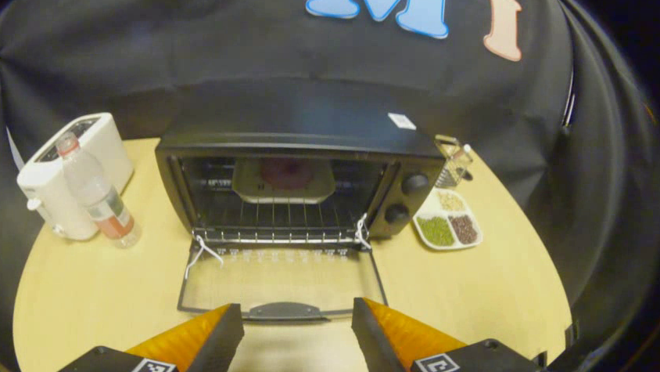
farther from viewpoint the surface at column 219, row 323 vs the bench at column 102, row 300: bench at column 102, row 300
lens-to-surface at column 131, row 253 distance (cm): 30.2
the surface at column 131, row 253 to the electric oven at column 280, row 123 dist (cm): 33.9
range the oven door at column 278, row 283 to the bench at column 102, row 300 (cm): 29.2
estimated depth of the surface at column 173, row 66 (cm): 40.2
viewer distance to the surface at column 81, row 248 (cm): 27.0
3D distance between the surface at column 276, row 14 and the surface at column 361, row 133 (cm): 36.3
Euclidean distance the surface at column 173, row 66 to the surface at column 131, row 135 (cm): 25.4
